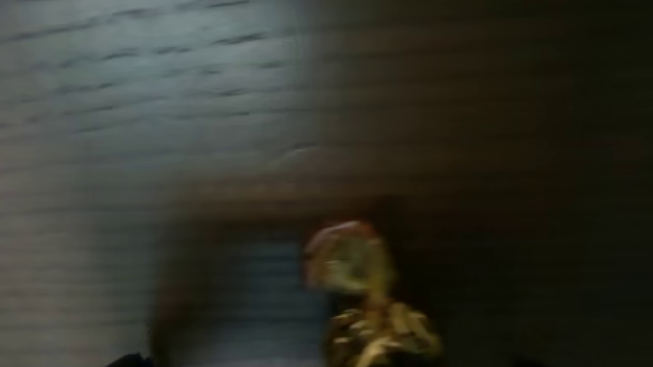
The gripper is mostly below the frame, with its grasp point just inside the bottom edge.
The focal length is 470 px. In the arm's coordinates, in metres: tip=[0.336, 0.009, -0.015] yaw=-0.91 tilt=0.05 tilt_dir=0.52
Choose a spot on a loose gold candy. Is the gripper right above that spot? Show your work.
Loose gold candy: at (369, 343)
Going straight down, the gripper lands at: (339, 359)
Offset right in the picture ≈ 0.005 m
Offset up in the picture ≈ 0.016 m
Picture right, in the arm's axes = (cos(yaw), sin(yaw)) = (cos(-0.91), sin(-0.91)) = (0.614, -0.790)
Picture up, in the arm's axes = (-sin(yaw), cos(yaw)) = (0.790, 0.614)
Move = offset right × picture right + offset up × picture up = 0.005 × (0.614, -0.790) + 0.016 × (0.790, 0.614) = (0.016, 0.006) m
New position = tip + move = (0.336, 0.009) + (0.016, 0.006) = (0.352, 0.015) m
Length of the move = √(0.016² + 0.006²) = 0.017 m
Lined up (within 0.02 m)? 0.017 < 0.02, so yes
